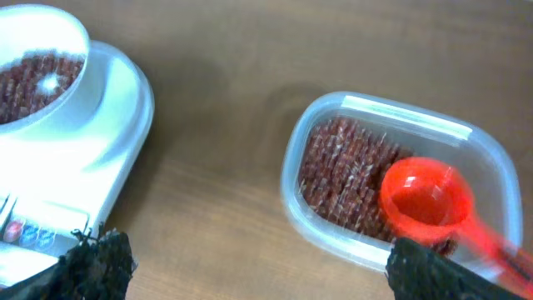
What is the lateral distance, with direction, from the gripper tips to the scoop, in mm? 128 right
Exercise: find the lateral displacement from the fingertips to the bowl at x=445, y=138. (Unit: mm) 146 right
Determine the left-right offset of the scale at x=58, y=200 from the fingertips. (Unit: mm) 174 left
